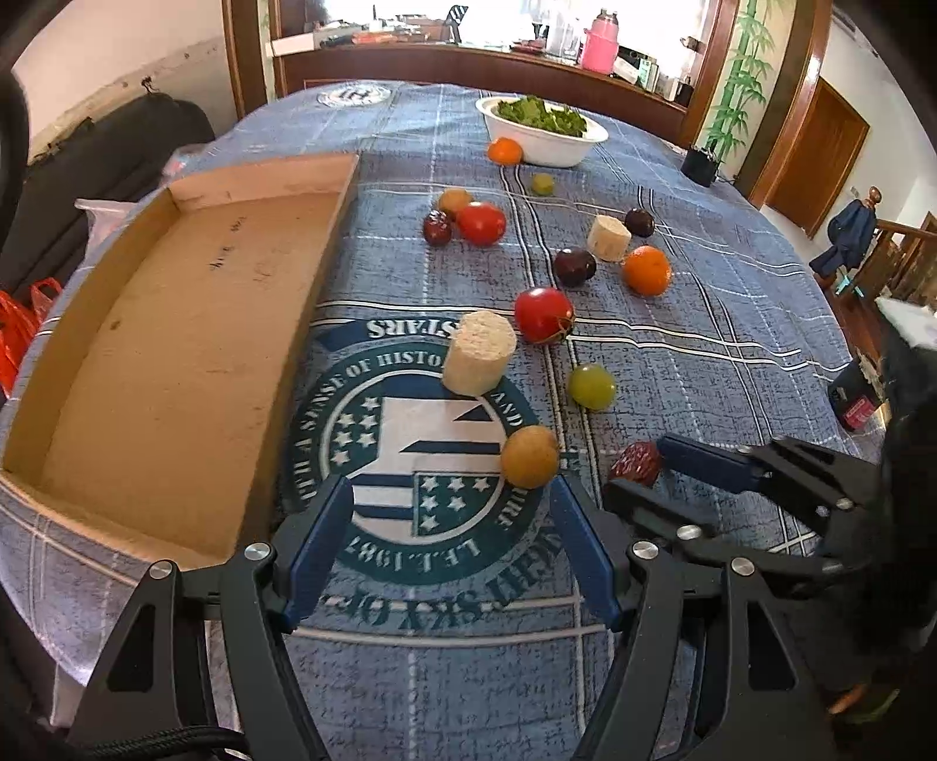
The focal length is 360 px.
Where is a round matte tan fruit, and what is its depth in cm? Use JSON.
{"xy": [530, 457], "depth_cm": 14.1}
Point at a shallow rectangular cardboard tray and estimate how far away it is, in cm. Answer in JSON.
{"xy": [176, 363], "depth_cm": 16.7}
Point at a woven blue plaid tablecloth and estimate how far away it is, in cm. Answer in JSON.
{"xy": [703, 363], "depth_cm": 20.1}
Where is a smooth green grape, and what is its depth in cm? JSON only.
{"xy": [592, 387], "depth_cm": 16.8}
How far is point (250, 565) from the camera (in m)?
0.065
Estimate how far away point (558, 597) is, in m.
0.126
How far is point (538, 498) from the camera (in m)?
0.151
